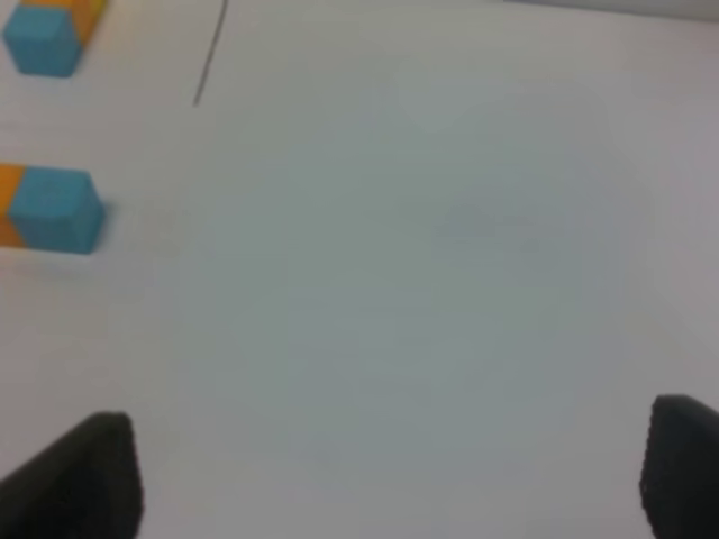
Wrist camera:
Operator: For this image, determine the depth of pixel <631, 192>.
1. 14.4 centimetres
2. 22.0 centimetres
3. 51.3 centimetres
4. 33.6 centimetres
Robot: 3
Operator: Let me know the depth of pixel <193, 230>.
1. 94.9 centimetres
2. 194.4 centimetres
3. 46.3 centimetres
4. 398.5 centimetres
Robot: 3
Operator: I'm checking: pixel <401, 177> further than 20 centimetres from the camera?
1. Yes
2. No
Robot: 1
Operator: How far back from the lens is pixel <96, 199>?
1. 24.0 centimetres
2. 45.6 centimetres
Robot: 2
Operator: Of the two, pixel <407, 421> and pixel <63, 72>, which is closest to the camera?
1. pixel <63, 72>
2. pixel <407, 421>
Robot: 2
